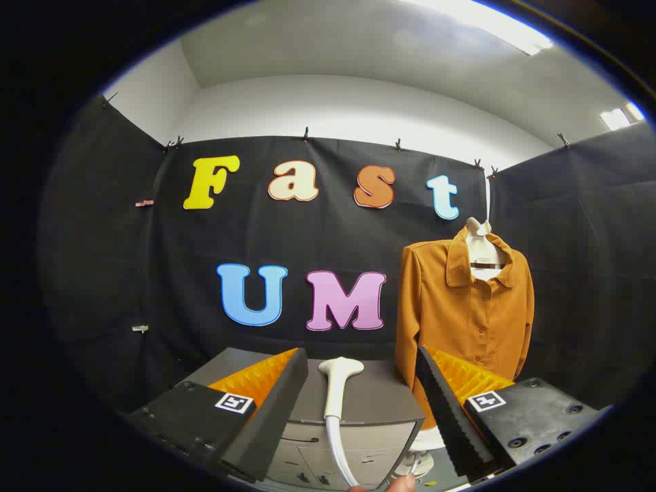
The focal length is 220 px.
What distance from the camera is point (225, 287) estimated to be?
939mm

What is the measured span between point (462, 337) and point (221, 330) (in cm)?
99.9

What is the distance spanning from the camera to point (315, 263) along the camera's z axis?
3.266 feet

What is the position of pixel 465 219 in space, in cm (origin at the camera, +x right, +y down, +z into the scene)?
(76.7, -18.7, 109.0)

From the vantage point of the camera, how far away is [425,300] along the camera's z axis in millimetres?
453

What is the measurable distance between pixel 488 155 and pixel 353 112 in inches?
40.90

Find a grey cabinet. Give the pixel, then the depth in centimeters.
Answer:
[365,403], 35.5 centimeters

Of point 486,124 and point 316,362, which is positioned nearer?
point 316,362

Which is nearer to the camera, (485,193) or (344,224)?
(344,224)

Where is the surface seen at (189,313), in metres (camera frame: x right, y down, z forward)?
(-0.703, 0.362, 0.908)

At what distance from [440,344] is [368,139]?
1.199 meters

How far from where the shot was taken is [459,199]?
3.637 feet

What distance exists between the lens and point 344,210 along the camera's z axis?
103.5 centimetres

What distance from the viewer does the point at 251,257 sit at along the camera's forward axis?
3.180 feet

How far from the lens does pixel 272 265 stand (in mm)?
975

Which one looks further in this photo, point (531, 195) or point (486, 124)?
point (486, 124)

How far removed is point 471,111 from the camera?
1.274m

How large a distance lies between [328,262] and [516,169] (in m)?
1.272
